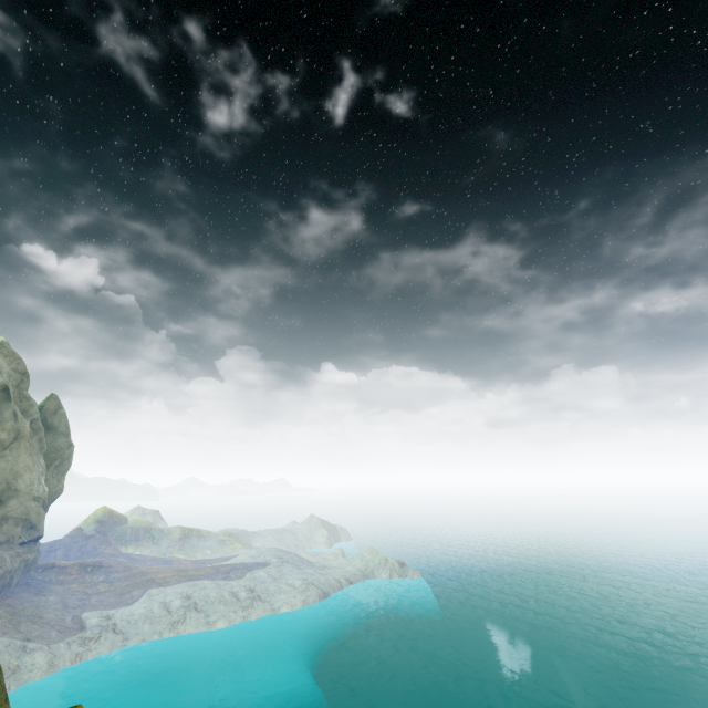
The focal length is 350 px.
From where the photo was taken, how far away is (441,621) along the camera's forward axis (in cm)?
5169

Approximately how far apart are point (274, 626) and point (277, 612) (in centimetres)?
226

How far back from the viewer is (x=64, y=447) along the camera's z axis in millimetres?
54438

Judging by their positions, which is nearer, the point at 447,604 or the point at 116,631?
the point at 116,631

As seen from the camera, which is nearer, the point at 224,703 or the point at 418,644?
the point at 224,703

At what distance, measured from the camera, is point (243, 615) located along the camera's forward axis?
134ft

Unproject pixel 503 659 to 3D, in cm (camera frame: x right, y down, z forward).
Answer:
(2137, 4361, 5047)

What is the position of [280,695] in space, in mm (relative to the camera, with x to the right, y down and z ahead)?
(-6286, 29163, 30250)

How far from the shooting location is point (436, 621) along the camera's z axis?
169 feet

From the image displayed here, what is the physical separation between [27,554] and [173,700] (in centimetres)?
2248

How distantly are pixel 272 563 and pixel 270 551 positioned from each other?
382cm

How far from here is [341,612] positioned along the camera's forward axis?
48.1 m

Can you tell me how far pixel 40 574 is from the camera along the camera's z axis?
139 feet

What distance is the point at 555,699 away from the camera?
40.7 metres

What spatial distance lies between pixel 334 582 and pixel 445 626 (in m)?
17.1

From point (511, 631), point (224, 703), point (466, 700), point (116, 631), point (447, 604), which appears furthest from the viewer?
point (447, 604)

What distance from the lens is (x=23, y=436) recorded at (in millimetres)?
43438

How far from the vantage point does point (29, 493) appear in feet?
133

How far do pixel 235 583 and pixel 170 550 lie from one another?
988 inches

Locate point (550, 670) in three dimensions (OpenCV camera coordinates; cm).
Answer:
(2628, 4242, 4738)

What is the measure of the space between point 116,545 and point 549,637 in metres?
73.5

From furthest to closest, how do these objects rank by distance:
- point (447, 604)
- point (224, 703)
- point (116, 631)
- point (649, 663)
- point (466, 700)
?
1. point (447, 604)
2. point (649, 663)
3. point (466, 700)
4. point (116, 631)
5. point (224, 703)

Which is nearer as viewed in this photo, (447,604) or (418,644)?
(418,644)
